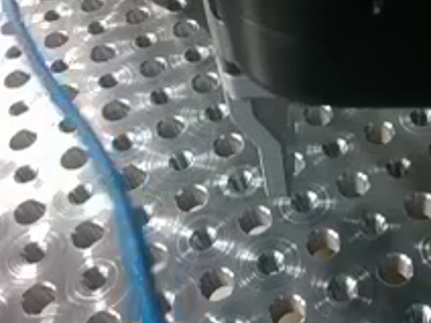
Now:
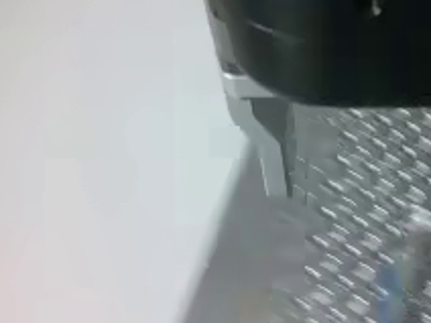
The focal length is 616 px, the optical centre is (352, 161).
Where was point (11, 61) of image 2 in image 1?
out of view
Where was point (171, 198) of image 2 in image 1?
out of view
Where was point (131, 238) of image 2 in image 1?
out of view
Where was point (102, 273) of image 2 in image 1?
out of view
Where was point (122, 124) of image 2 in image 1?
out of view
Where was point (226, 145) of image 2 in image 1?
out of view
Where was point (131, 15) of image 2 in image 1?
out of view
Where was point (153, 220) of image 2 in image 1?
out of view
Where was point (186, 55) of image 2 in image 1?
out of view
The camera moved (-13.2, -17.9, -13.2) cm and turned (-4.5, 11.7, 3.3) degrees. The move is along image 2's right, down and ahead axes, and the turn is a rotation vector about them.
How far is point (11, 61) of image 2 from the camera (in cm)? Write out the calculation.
In image 1: out of view, so can't triangulate
Depth by eye ≈ 42.5 cm
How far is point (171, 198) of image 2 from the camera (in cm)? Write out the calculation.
In image 1: out of view, so can't triangulate
Depth by eye ≈ 37.9 cm
